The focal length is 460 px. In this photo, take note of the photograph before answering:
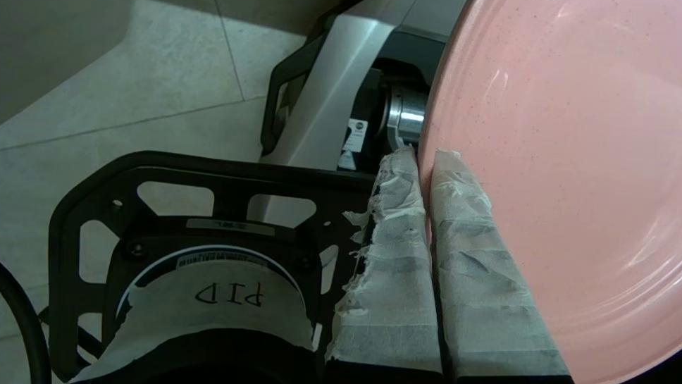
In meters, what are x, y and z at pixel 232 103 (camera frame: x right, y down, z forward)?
(-0.222, -0.184, 0.976)

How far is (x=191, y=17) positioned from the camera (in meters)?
0.890

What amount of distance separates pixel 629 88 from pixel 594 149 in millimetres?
27

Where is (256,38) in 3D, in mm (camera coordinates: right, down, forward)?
(-164, -303, 922)

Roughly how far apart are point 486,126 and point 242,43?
846mm

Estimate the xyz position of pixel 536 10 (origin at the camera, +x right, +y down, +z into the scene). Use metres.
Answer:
(0.065, -0.061, 0.147)

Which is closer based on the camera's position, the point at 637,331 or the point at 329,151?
the point at 637,331

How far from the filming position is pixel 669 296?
197 millimetres

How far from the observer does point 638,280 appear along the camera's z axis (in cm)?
19.9

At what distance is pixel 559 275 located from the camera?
191 mm

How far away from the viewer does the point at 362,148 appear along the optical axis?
834mm

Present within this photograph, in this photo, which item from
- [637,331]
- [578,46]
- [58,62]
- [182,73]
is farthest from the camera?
[182,73]

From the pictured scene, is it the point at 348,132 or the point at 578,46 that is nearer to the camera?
the point at 578,46

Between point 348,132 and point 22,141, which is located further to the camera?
point 22,141

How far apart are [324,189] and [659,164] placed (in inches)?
6.33

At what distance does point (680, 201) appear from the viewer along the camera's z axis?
7.72 inches

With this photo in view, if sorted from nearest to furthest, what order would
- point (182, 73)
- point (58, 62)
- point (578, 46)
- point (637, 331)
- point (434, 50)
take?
point (578, 46)
point (637, 331)
point (58, 62)
point (434, 50)
point (182, 73)

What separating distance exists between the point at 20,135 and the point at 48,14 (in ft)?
1.795

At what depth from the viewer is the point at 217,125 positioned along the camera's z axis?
0.995 metres

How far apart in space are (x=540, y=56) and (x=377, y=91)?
2.119 feet

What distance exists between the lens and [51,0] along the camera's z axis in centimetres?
51.1

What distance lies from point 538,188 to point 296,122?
61.5 cm

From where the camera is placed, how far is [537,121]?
16.8 cm
